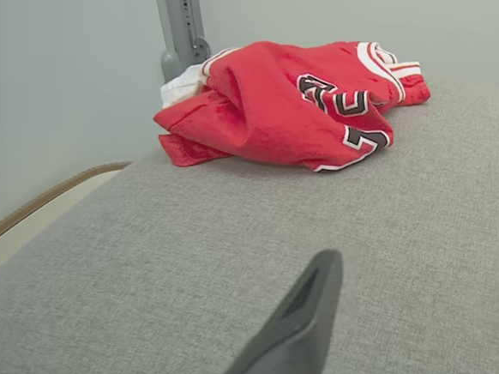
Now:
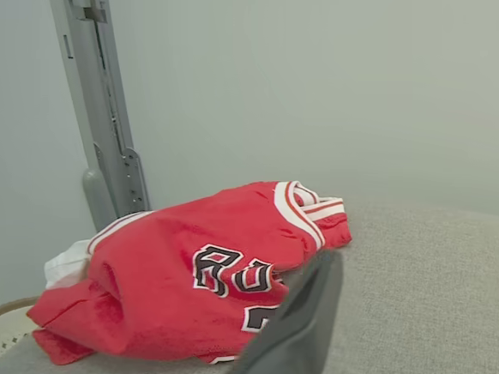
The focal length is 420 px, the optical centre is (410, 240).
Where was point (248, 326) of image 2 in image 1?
[347, 140]
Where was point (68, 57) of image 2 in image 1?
out of view
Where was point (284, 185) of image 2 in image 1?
[365, 45]
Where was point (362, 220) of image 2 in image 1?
[436, 88]
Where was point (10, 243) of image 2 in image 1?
[100, 111]
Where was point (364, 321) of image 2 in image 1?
[446, 156]
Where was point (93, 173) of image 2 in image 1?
[169, 56]
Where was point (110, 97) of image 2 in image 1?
out of view
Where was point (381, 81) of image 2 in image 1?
out of view
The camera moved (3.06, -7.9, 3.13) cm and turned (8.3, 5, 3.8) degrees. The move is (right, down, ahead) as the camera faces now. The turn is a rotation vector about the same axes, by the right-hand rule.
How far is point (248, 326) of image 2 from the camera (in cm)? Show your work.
Same point in image 1: (347, 140)
Lens distortion: small
Without the rotation = (347, 140) rotated by (-8.3, -5, -3.8) degrees = (306, 207)
Disparity in y = 207 - 326 = -119 px
Pixels from centre = 207 - 240 = -33 px
Depth = (focal length · move down - pixels from centre · move ahead) / disparity = (420 · (-7.9) - (-33) · 3.13) / (-119) = (-3318 - (-103.29)) / (-119) = -3214.71 / (-119) = 27.0 cm
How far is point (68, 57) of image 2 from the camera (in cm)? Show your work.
Same point in image 1: out of view, so can't triangulate
Depth ≈ 63.2 cm
